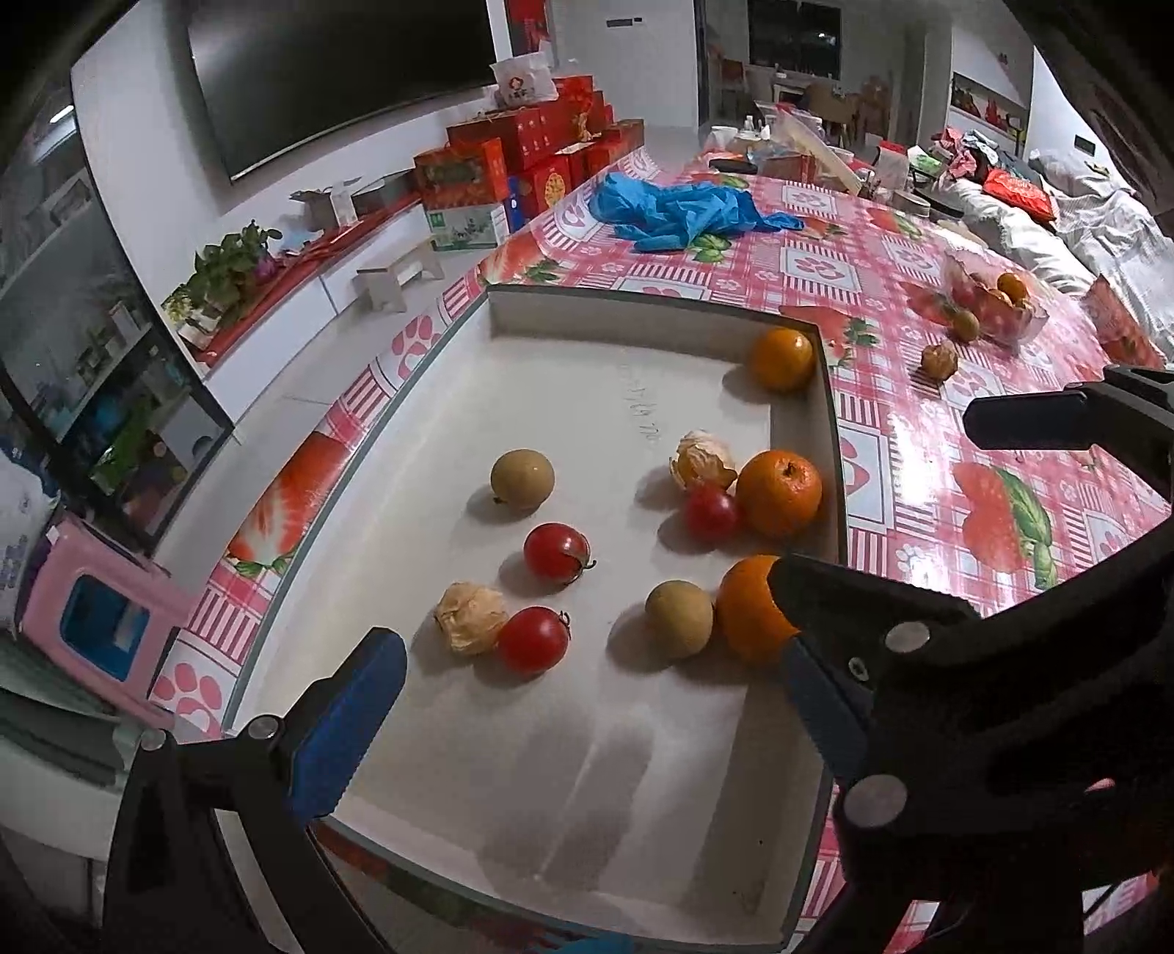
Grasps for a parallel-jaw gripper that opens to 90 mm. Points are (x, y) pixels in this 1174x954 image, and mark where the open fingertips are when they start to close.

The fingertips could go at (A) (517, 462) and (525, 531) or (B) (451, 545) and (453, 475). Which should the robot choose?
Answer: A

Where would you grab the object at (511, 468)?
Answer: [[459, 492], [599, 486]]

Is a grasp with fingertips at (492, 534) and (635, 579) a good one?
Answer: Yes

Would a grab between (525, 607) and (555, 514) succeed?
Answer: No

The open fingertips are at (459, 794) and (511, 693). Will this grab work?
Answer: No

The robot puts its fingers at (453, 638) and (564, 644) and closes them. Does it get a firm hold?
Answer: No

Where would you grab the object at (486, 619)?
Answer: [[470, 702], [515, 572]]

